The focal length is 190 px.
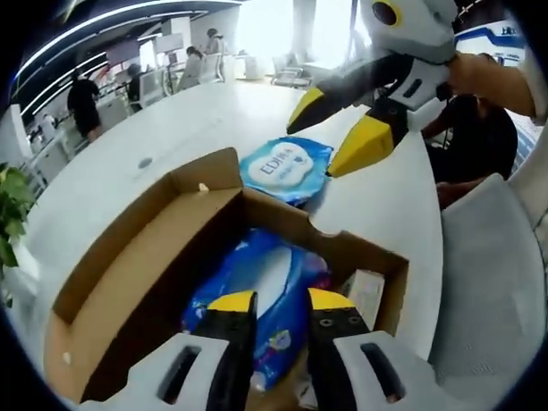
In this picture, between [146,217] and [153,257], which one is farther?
[146,217]

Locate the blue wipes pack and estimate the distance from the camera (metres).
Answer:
(279, 313), 0.118 metres

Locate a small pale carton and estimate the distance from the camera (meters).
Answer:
(363, 295), 0.120 meters

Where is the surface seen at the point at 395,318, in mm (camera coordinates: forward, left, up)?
(89, -79, -75)

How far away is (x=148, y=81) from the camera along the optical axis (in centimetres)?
157.9

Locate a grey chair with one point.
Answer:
[489,289]

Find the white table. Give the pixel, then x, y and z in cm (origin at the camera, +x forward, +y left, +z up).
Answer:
[167,129], at (47.0, 32.2, 22.9)

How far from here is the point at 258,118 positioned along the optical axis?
48.0 centimetres

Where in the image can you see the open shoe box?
(149, 263)

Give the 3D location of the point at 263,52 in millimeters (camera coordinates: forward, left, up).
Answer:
(3619, 318, 3883)

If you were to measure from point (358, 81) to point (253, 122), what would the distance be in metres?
0.374

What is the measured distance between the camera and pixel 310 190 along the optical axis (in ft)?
0.816

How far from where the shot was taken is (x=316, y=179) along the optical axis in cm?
26.5

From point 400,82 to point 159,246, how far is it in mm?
236

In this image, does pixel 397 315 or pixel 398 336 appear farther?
pixel 398 336

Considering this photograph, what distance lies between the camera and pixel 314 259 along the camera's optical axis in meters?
0.148

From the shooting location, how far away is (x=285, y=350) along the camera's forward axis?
0.107 metres

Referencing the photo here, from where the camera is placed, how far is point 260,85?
0.784m

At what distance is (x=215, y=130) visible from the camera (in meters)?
0.437

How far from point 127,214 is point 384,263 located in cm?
29.7

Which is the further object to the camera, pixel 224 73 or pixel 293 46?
pixel 293 46

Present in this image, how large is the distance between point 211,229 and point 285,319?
8.9 centimetres
